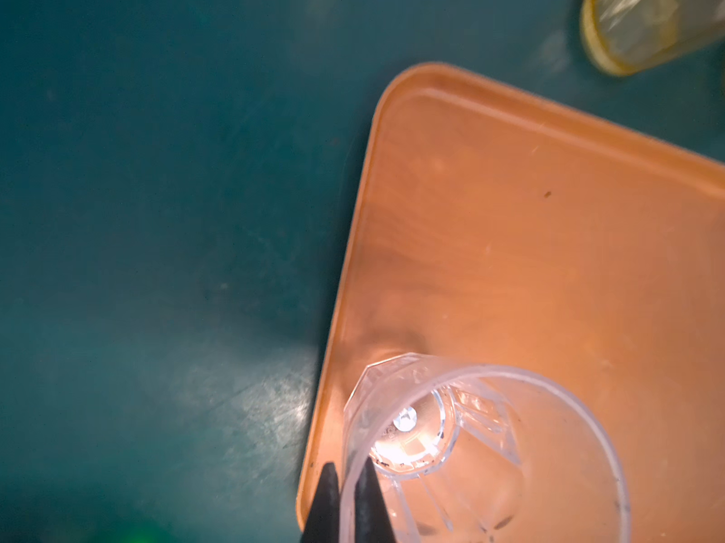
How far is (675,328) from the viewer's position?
221mm

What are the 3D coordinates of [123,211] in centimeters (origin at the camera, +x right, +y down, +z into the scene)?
(-12.4, -2.8, 15.1)

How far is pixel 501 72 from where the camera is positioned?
0.639 feet

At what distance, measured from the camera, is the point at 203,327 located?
159 mm

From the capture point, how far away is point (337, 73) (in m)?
0.173

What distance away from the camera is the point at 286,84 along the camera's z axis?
0.168 m

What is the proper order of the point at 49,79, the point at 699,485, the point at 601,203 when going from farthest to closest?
the point at 699,485
the point at 601,203
the point at 49,79

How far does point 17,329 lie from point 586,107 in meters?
0.341

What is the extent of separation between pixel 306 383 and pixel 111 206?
0.135 meters

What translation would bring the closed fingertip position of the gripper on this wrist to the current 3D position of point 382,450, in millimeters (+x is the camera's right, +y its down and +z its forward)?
(18, 30, 67)

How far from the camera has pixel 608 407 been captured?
0.211 metres

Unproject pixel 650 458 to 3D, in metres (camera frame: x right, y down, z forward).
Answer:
(0.203, 0.124, 0.220)

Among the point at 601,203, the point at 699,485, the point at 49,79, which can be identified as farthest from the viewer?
the point at 699,485

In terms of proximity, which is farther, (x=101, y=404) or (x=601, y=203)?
(x=601, y=203)

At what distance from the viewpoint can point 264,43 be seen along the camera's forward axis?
0.166 m

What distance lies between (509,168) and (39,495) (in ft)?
1.033

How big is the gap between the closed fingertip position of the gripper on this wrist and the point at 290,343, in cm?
8.8

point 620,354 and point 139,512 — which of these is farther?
point 620,354

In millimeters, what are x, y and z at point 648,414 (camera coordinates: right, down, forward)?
(198, 93, 218)

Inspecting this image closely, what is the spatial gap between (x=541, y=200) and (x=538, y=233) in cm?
1.9

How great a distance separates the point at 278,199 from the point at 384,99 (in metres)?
0.076

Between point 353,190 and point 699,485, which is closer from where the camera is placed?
point 353,190

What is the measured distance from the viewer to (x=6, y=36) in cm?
14.1

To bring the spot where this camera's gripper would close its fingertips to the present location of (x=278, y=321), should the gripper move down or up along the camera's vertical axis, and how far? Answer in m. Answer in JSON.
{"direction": "up", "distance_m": 0.032}

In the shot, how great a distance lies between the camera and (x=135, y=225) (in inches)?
6.00

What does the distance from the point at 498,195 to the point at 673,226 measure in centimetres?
12.7

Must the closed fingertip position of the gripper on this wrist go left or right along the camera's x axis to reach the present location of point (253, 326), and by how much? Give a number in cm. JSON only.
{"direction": "left", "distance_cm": 5.4}
